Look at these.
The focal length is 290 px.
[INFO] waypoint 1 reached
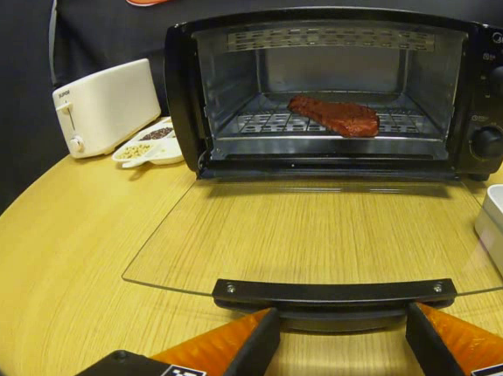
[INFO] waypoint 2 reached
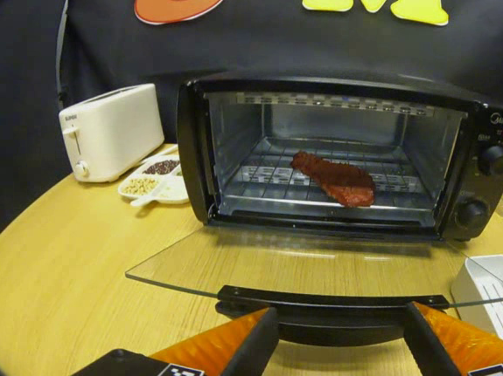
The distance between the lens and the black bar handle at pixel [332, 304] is 13.3cm.
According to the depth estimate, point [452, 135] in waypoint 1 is 20.5cm from the camera.
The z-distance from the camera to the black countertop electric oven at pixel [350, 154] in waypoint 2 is 42.1cm.
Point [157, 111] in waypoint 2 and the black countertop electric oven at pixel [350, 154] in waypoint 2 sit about 42.4cm from each other.
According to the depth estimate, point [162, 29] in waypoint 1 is 53.5cm from the camera.
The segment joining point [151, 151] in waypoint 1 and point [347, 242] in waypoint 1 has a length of 31.9cm.
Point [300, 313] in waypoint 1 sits 14.0cm from the camera.
